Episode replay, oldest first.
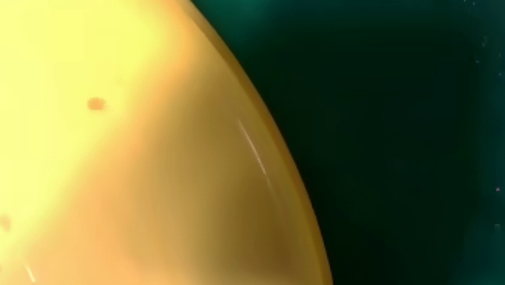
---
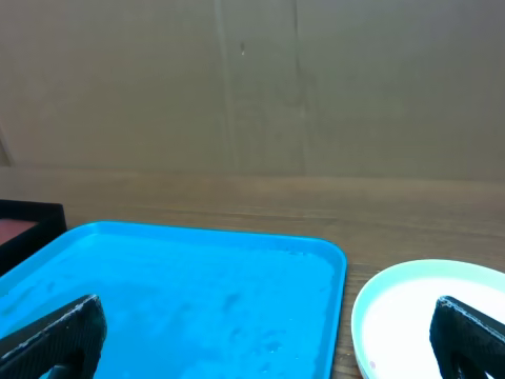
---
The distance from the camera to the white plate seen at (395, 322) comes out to 30.2 centimeters.
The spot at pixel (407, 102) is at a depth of 54.1 centimeters.
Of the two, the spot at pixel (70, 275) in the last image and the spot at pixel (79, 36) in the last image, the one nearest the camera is the spot at pixel (70, 275) in the last image.
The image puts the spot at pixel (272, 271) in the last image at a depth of 40.1 centimeters.
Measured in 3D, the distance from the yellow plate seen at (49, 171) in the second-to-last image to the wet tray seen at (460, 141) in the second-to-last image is 8.6 centimeters.
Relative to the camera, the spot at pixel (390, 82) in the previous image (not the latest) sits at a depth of 8.9 centimeters.
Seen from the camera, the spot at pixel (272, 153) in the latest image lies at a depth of 66.3 centimeters.
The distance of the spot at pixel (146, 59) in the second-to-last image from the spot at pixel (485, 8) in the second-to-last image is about 6.5 centimeters.
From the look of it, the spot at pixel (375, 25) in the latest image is 51.5 centimeters from the camera.
